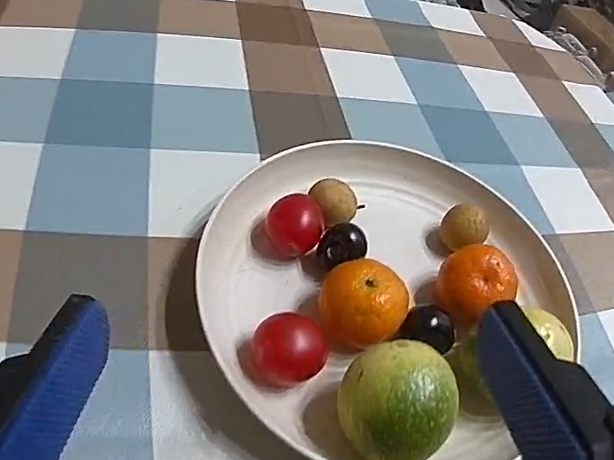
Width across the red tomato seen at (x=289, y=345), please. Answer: 1.4 inches.
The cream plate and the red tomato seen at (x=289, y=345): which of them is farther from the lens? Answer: The cream plate.
